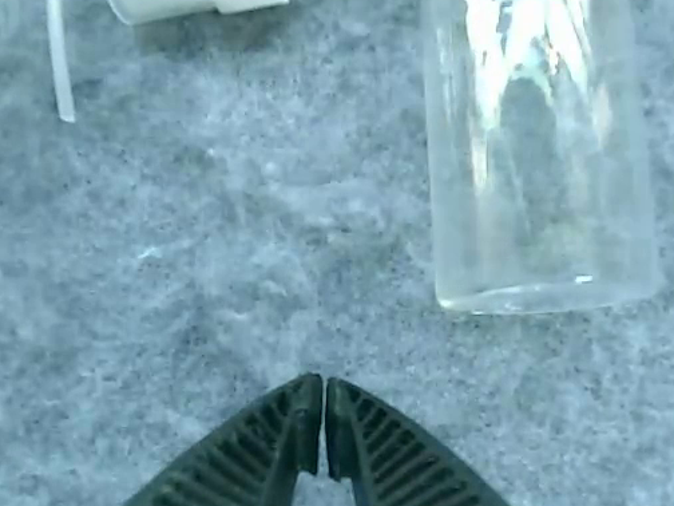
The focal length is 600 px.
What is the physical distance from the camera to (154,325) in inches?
5.67

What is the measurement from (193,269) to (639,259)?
0.104 metres

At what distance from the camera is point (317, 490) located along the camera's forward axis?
133 millimetres

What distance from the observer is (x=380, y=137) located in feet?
0.480

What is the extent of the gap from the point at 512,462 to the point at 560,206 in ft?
0.194

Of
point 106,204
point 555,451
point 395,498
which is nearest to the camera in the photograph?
point 395,498

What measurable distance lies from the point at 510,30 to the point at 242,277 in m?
0.087

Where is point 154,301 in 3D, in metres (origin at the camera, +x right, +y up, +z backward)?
(-0.043, -0.012, -0.145)

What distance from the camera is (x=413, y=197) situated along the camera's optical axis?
5.62 inches

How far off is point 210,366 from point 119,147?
59mm

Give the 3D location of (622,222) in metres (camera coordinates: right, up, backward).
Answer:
(0.066, 0.007, -0.137)

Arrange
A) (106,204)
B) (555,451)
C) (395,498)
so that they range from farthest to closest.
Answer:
(106,204), (555,451), (395,498)

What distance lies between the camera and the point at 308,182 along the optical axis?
0.479ft

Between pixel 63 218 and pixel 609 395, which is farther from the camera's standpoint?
pixel 63 218

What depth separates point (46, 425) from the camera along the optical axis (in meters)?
0.142

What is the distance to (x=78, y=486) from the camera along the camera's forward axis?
0.455 ft

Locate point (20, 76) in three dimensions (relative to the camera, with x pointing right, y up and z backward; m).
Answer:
(-0.080, 0.044, -0.160)

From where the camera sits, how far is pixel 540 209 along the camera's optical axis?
5.48 inches

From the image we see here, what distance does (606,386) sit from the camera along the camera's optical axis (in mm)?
131

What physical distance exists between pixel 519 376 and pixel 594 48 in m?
0.081

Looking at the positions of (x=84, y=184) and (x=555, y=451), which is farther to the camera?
(x=84, y=184)

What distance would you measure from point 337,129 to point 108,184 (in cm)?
5.8

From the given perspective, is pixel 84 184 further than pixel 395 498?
Yes
